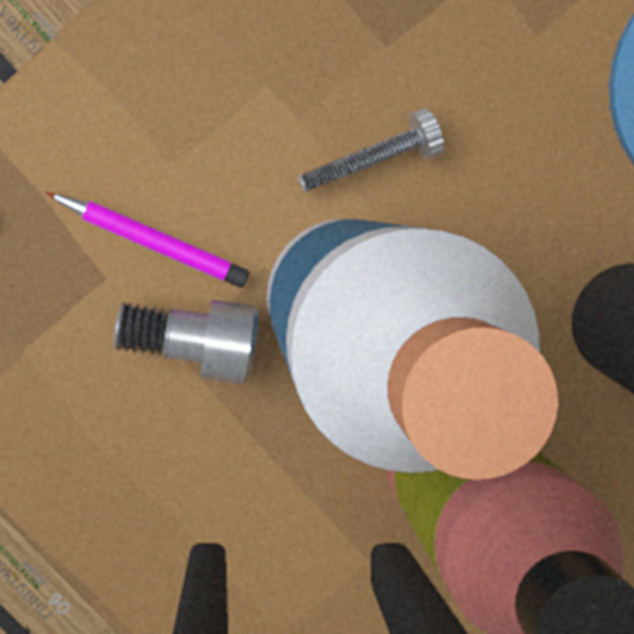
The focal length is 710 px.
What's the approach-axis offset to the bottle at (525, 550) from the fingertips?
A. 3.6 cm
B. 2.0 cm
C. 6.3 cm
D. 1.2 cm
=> C. 6.3 cm
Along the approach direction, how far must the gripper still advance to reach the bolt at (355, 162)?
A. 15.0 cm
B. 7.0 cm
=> A. 15.0 cm
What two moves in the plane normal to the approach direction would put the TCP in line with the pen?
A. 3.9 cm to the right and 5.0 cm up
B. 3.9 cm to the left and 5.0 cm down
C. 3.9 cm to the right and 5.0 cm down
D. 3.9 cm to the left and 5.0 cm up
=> D. 3.9 cm to the left and 5.0 cm up
